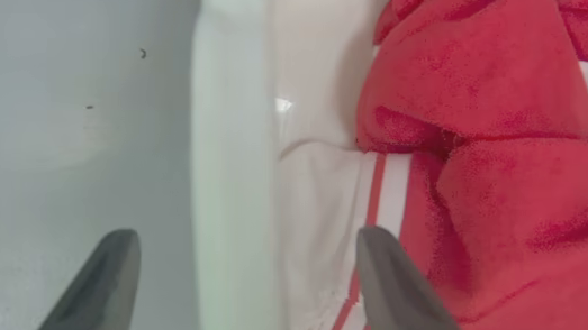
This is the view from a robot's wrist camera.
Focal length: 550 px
Prompt: How far into the scene is the spot at pixel (x=541, y=265), counting from the camera?
Response: I'd estimate 18.0 cm.

Prompt: The spot at pixel (x=569, y=324) — depth?
Response: It's roughly 18.9 cm from the lens.

Prompt: please estimate depth for the spot at pixel (x=515, y=265)
Response: That's 17.9 cm.

Prompt: What is the distance between the spot at pixel (x=541, y=265) and the spot at pixel (x=569, y=324), measured point to point?
Response: They're about 2.8 cm apart.

Prompt: What's the range from the camera to the spot at pixel (x=513, y=250)?
Response: About 17.9 cm from the camera.

